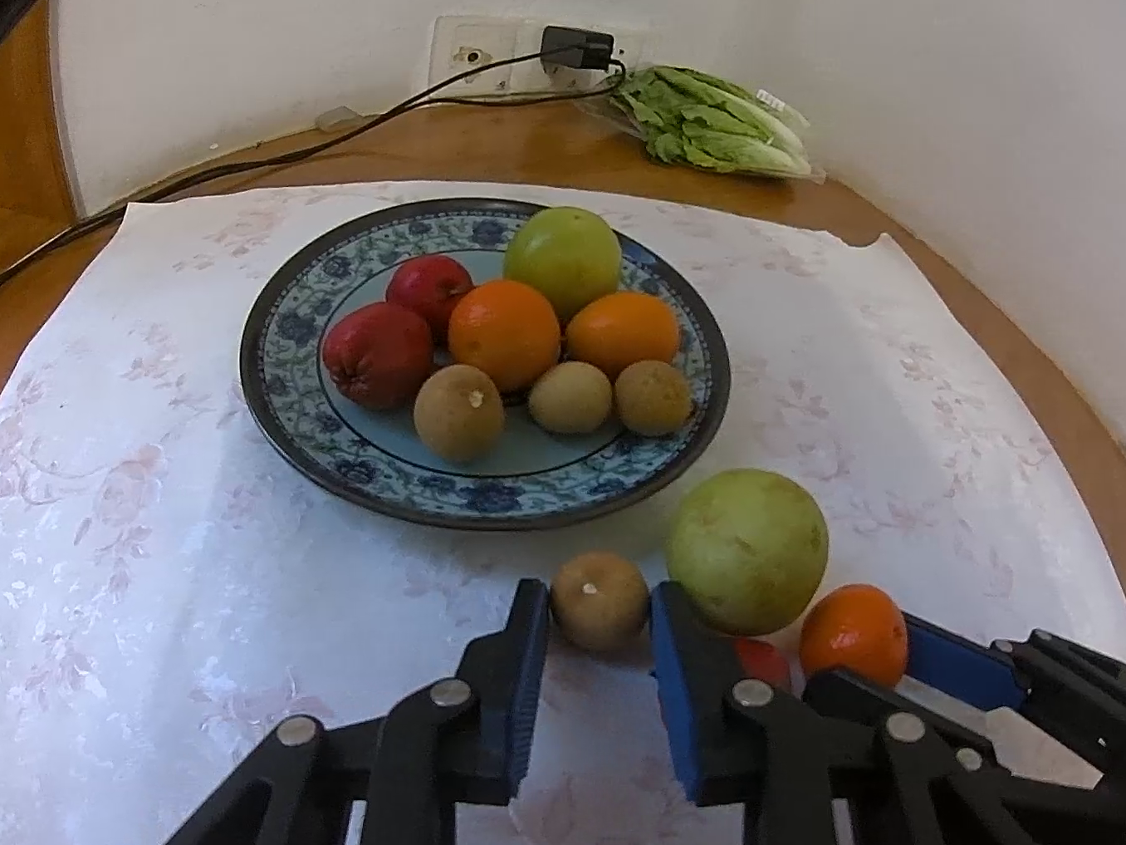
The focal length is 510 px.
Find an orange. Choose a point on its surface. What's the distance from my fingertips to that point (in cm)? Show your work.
Where the fingertips would meet: at (590, 601), depth ~ 13.1 cm
Orange: at (501, 326), depth ~ 14.4 cm
Forward = object depth - fingertip depth = 14.4 - 13.1 = 1.3 cm
Right of the fingertips ~ -2.6 cm
Down from the fingertips ~ -7.6 cm
Total distance = sqrt(forward**2 + right**2 + down**2) = sqrt(1.3**2 + (-2.6)**2 + (-7.6)**2) = 8.1 cm
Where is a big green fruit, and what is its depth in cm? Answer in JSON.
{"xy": [746, 548], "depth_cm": 11.1}
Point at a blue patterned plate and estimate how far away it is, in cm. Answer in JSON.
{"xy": [538, 480], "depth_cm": 14.7}
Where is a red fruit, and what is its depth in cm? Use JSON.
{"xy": [376, 353], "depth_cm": 13.2}
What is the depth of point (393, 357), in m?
0.135
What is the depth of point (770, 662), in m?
0.114
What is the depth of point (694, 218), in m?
0.300
